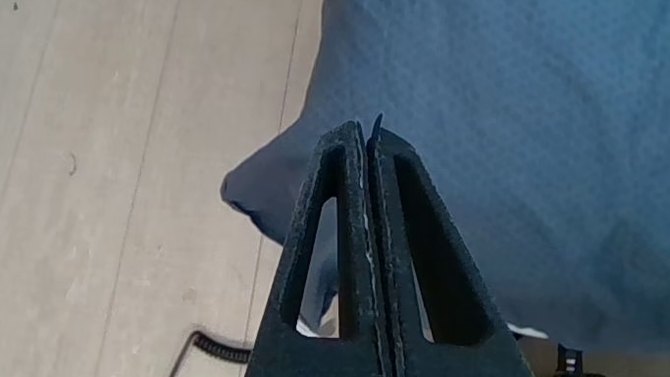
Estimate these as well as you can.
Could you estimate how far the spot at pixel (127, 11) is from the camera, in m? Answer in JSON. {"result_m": 1.25}
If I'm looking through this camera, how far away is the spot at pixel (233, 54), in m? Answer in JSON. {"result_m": 1.22}
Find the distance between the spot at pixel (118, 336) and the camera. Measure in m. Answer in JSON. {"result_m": 1.11}
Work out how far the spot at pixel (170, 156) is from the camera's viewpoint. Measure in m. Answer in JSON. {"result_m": 1.18}
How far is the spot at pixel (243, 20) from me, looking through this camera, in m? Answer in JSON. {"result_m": 1.24}
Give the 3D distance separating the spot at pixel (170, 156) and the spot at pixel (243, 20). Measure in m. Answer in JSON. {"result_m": 0.31}
